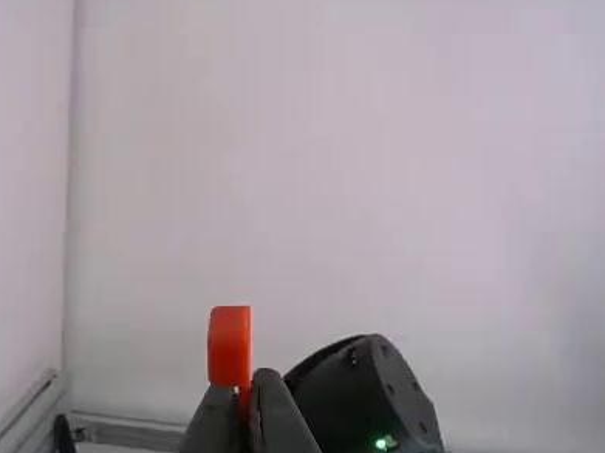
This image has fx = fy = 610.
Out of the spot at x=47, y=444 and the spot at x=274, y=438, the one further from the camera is the spot at x=47, y=444.
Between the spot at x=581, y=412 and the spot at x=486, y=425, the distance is 5.6 inches.
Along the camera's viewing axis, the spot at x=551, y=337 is 38.1 inches out.
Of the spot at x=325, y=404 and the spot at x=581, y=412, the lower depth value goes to the spot at x=325, y=404.
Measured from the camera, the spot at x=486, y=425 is 39.1 inches away.
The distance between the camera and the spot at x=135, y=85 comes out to 36.0 inches.
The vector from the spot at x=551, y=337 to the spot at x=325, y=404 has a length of 31.1 inches.
